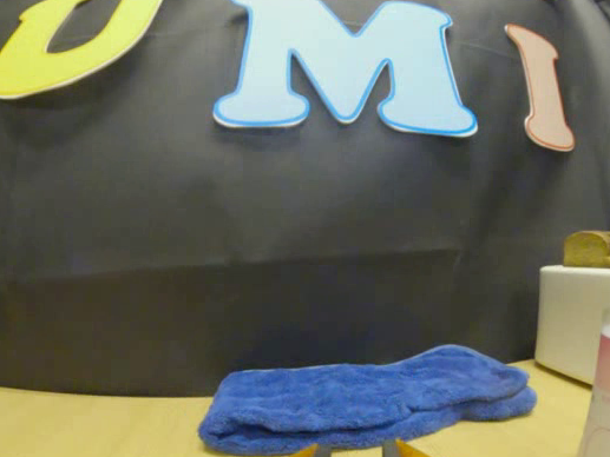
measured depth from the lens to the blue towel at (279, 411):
34.0cm
